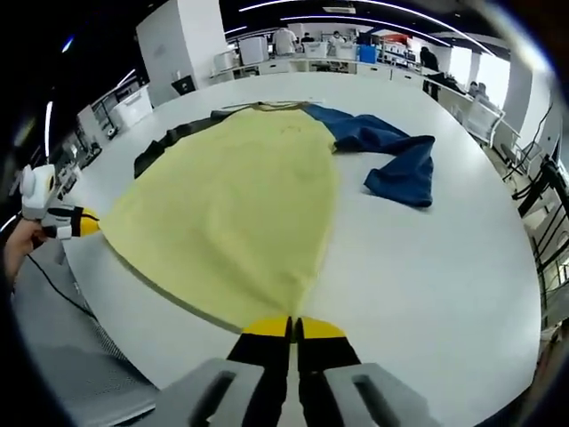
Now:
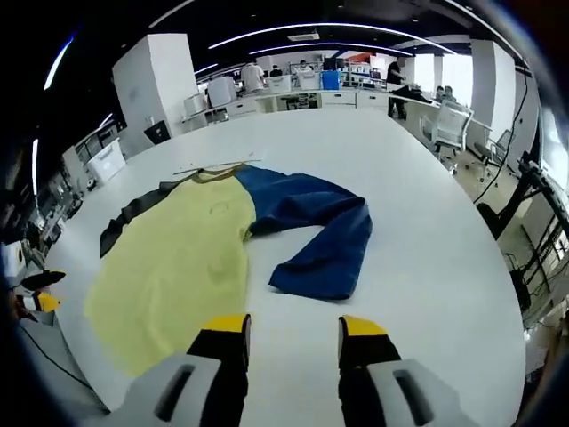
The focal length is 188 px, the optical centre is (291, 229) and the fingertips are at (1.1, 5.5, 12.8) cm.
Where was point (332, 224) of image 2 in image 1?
[409, 152]
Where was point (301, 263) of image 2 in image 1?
[389, 174]
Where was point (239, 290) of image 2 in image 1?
[333, 188]
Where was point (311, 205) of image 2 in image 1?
[383, 138]
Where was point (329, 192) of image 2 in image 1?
[394, 133]
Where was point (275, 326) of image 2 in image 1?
[372, 220]
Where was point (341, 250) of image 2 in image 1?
[416, 173]
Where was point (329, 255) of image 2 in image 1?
[408, 174]
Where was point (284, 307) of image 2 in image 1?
[378, 205]
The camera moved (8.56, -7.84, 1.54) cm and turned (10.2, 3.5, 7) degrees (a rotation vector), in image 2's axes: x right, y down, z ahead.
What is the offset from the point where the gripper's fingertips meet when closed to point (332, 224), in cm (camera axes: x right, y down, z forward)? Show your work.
In image 1: (409, 152)
Lens distortion: too large to triangulate
Depth by eye ~ 21.3 cm
Right of the camera = (x - centre x) * depth / focal length = (332 - 291) * 21.3 / 188 = 4.6 cm
Down from the camera = (y - centre y) * depth / focal length = (224 - 229) * 21.3 / 188 = -0.6 cm
From the fingertips = (right, down, depth) - fingertips = (4.6, -0.6, 21.3) - (1.1, 5.5, 12.8) = (3.5, -6.1, 8.5) cm
Between the fingers? no
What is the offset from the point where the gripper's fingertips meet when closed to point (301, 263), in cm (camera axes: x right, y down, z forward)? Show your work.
In image 1: (389, 174)
Lens distortion: too large to triangulate
Depth by eye ~ 19.5 cm
Right of the camera = (x - centre x) * depth / focal length = (301 - 291) * 19.5 / 188 = 1.0 cm
Down from the camera = (y - centre y) * depth / focal length = (263 - 229) * 19.5 / 188 = 3.5 cm
From the fingertips = (right, down, depth) - fingertips = (1.0, 3.5, 19.5) - (1.1, 5.5, 12.8) = (-0.1, -2.0, 6.7) cm
Between the fingers? no
